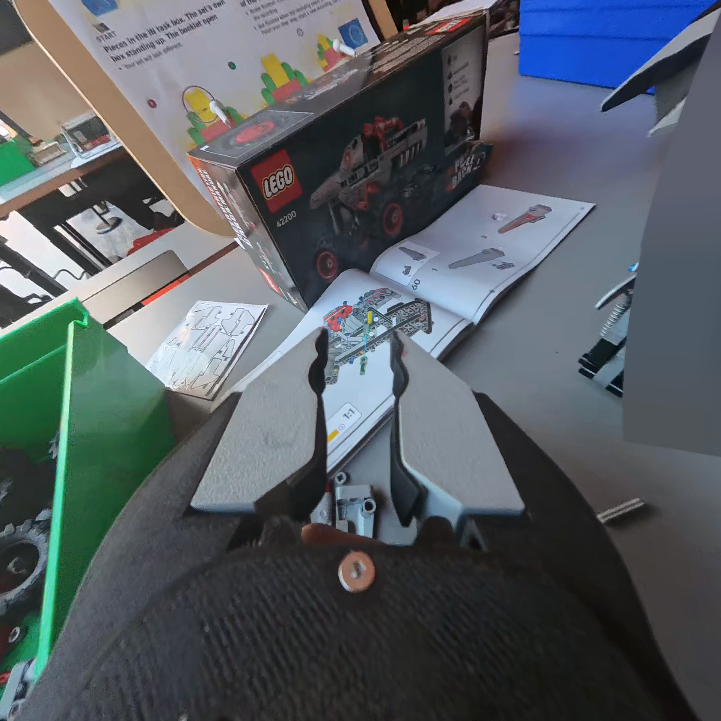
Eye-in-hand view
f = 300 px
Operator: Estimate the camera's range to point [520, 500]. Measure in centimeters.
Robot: 6.4 centimeters
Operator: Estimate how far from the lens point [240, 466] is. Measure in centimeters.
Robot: 7.1 centimeters
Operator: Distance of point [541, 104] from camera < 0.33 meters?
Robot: no
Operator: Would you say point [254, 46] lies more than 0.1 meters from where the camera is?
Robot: yes
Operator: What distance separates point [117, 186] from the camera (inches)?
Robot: 50.0 inches
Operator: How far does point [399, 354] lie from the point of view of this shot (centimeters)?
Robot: 11.4 centimeters
